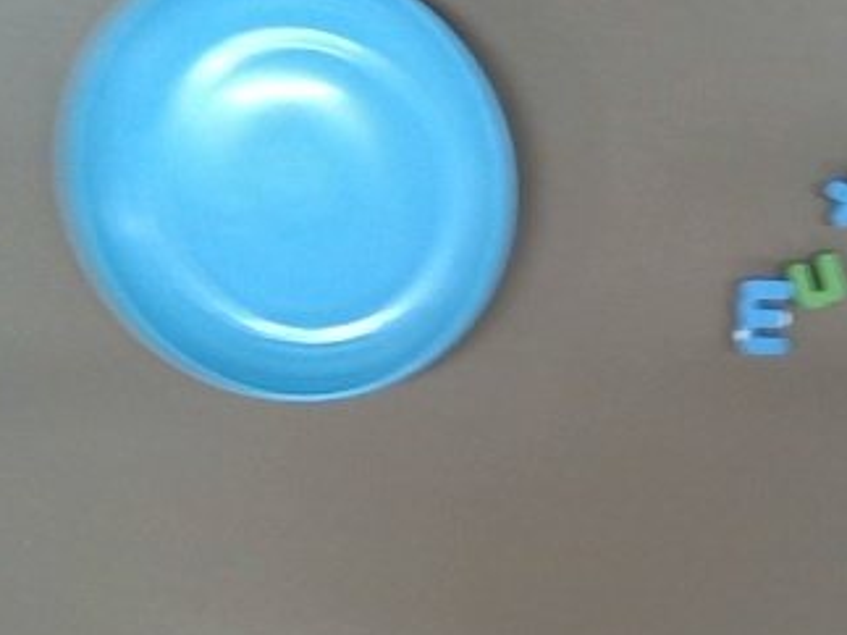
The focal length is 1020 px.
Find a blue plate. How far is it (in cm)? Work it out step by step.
Pixel: (287, 177)
Endpoints: (61, 174), (515, 174)
Span in the image = 515 − 61 = 454 px
True span ≈ 20.2 cm
Distance from the camera = focal length × true span ÷ span in the image = 1020 × 20.2 ÷ 454 = 45.4 cm
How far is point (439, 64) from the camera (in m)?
0.444
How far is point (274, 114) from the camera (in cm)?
46.1
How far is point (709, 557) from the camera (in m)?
0.533
